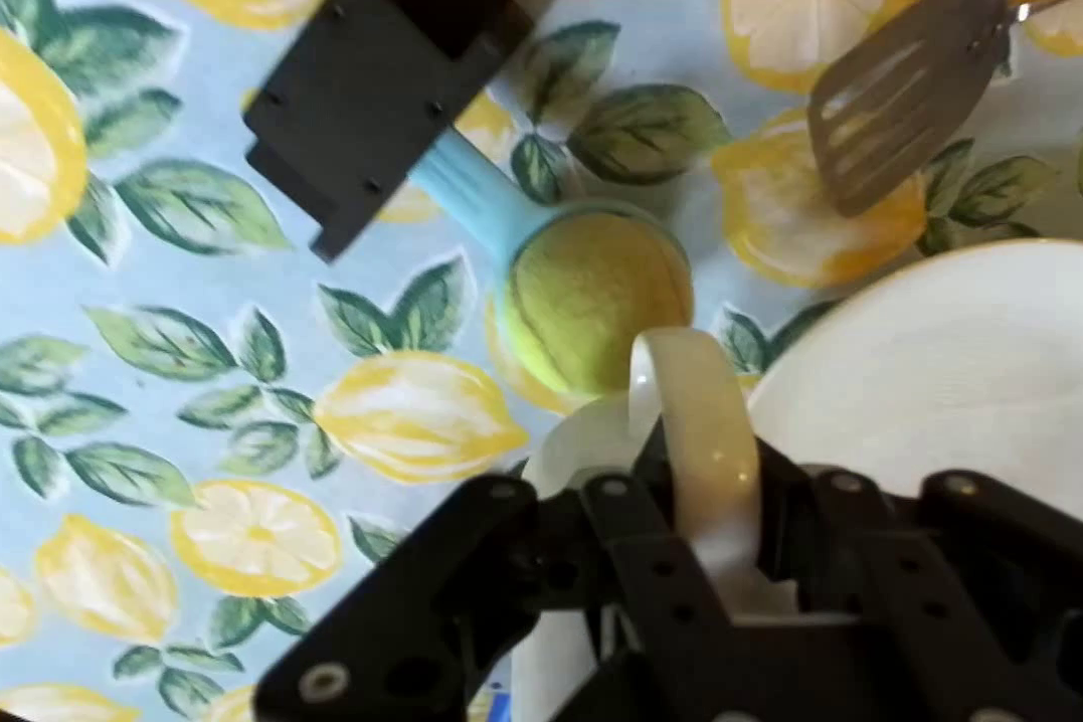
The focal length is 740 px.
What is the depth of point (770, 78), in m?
0.267
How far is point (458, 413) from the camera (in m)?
0.328
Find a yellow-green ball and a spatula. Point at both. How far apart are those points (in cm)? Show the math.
Yellow-green ball: at (599, 278), depth ≈ 23.2 cm
Spatula: at (899, 92), depth ≈ 24.9 cm
Difference across the image ≈ 12.1 cm
Depth difference = 24.9 − 23.2 = 1.7 cm
Straight-line distance = √(difference across the image² + depth difference²) = √(12.1² + 1.7²) = 12.2 cm
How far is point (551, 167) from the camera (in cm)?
27.8
